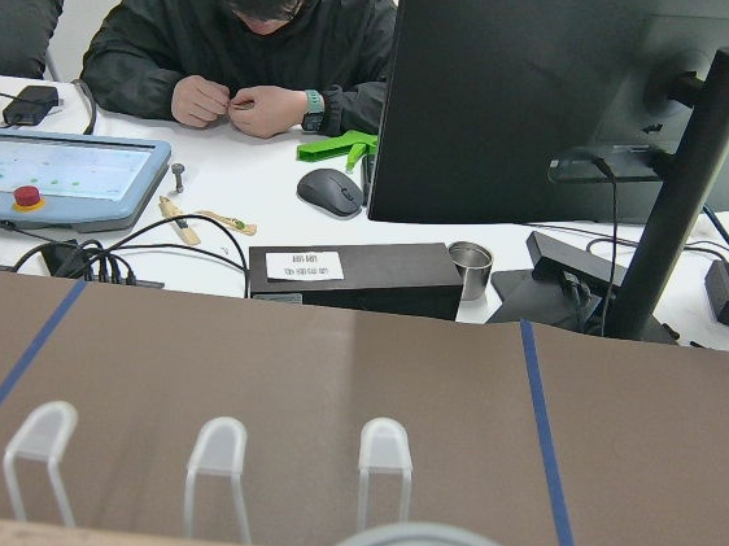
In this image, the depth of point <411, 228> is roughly 84.0 centimeters.
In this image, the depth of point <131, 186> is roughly 80.6 centimeters.
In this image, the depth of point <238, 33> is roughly 107.8 centimeters.
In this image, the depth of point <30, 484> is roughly 37.8 centimeters.
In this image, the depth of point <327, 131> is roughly 103.1 centimeters.
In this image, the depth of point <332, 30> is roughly 107.4 centimeters.
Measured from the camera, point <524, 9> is 47.7 centimeters away.
